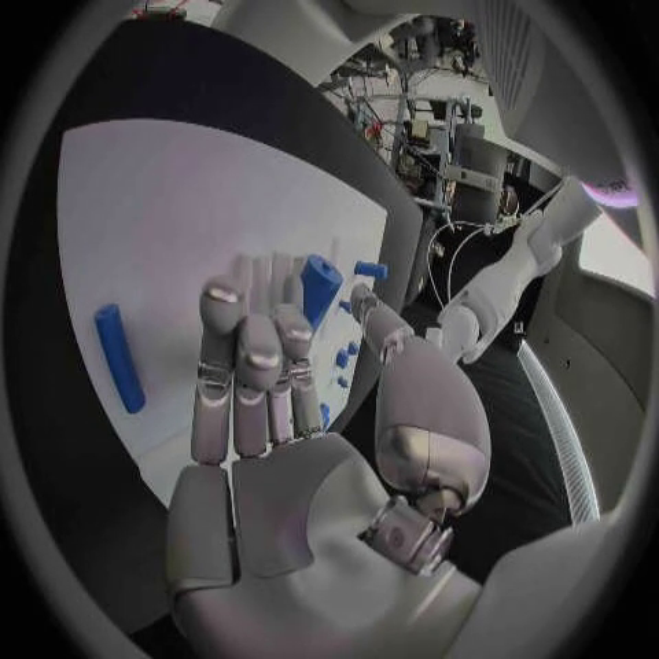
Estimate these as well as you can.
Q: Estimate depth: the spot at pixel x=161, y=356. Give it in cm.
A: Approx. 9.3 centimeters
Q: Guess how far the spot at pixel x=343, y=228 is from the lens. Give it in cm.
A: Approx. 21.8 centimeters
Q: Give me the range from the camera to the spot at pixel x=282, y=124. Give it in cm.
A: Approx. 11.1 centimeters
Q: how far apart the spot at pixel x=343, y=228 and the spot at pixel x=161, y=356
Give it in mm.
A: Approx. 214 millimeters
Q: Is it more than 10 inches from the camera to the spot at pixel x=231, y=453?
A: No
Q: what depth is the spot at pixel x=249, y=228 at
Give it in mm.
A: Approx. 123 millimeters
